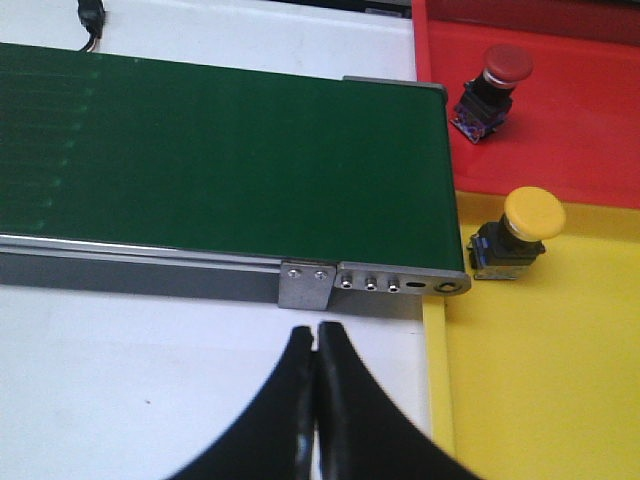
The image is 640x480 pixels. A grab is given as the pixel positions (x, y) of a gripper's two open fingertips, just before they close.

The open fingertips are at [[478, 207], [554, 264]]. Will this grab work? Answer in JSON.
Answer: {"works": true}

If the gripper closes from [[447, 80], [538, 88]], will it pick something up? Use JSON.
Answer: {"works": true}

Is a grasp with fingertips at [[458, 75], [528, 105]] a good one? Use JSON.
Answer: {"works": true}

